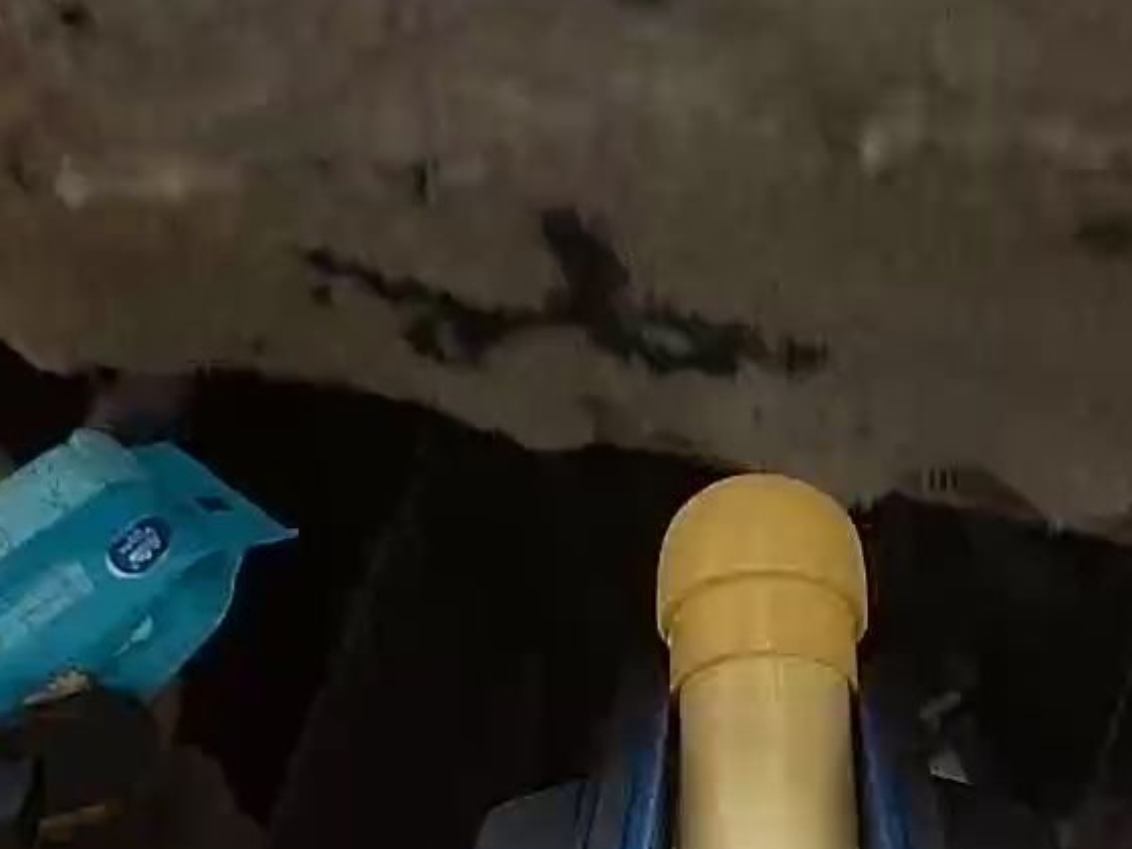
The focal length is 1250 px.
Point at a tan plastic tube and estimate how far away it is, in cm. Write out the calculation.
Pixel: (755, 561)
Edges: (681, 763), (853, 762)
Apparent span = √((853 - 681)² + (763 - 762)²) = 172 px
Actual span ≈ 1.5 cm
Distance = focal length · actual span / apparent span = 1250 · 1.5 / 172 = 10.9 cm
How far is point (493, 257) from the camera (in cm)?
19.7
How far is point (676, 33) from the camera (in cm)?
13.9
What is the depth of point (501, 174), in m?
0.174
